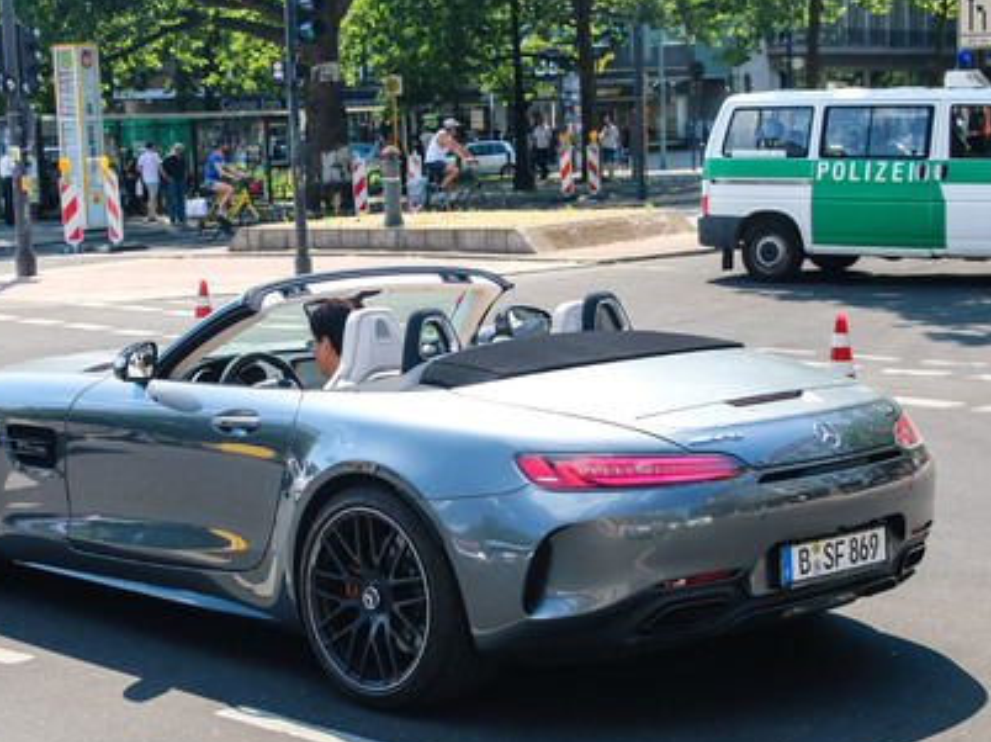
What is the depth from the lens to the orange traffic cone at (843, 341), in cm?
995.3
